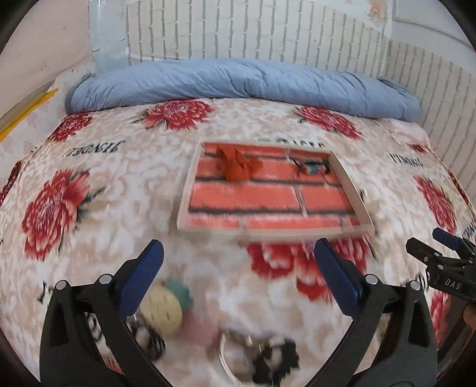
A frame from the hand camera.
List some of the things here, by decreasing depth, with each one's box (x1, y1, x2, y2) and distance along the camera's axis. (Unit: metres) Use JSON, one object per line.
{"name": "orange cloth", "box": [217, 144, 263, 182], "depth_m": 0.346}
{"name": "brick-patterned tray", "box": [177, 140, 374, 241], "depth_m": 0.326}
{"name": "colorful hair tie", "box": [164, 279, 193, 311], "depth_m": 0.184}

